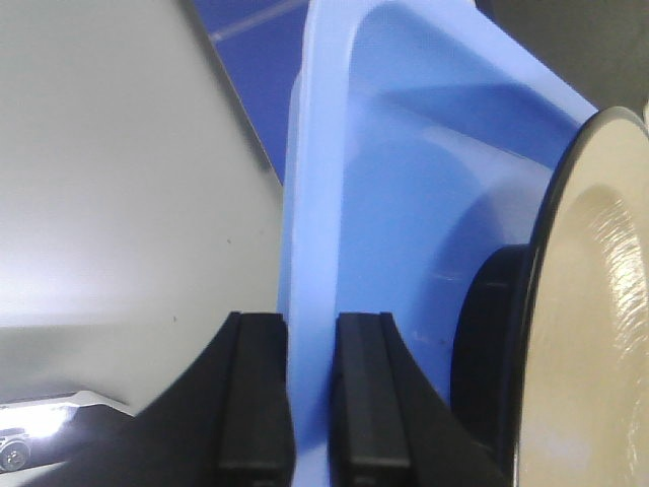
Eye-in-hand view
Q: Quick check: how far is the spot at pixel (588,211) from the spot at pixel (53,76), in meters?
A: 1.048 m
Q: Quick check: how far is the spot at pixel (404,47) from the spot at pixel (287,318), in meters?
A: 0.103 m
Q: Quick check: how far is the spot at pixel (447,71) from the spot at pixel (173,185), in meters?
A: 0.987 m
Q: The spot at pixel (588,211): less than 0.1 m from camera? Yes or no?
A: no
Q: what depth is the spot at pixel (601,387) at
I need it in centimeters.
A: 23.6 cm
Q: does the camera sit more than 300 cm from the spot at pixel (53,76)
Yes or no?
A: no
